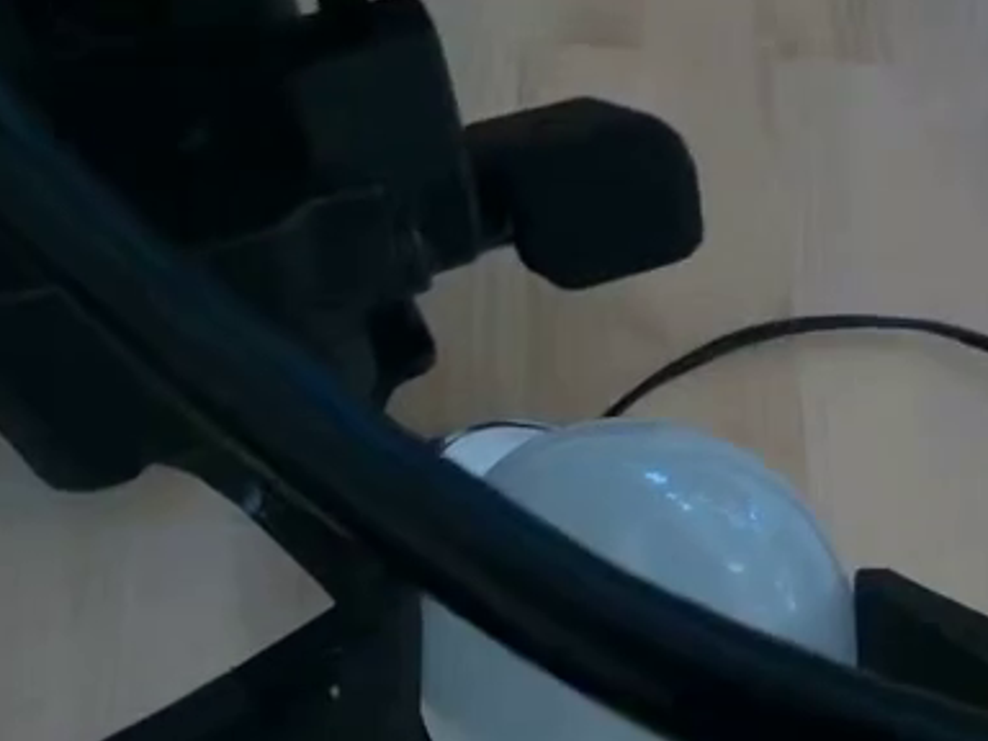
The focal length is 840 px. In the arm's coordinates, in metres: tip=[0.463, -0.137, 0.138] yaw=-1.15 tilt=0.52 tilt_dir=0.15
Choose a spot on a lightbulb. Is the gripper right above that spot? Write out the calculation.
Lightbulb: pixel (528, 739)
Spot straight below the gripper: (640, 593)
Gap right in the picture ≈ -0.014 m
Gap up in the picture ≈ -0.018 m
Picture right, in the arm's axes = (cos(yaw), sin(yaw)) = (cos(-1.15), sin(-1.15)) = (0.408, -0.913)
Picture up, in the arm's axes = (-sin(yaw), cos(yaw)) = (0.913, 0.408)
Move = gap right × picture right + gap up × picture up = -0.014 × (0.408, -0.913) + (-0.018) × (0.913, 0.408) = (-0.022, 0.005) m
New position = tip + move = (0.463, -0.137) + (-0.022, 0.005) = (0.441, -0.132) m
Length of the move = √((-0.022)² + 0.005²) = 0.023 m
Lined up (within 0.02 m)? 0.023 ≥ 0.02, so no
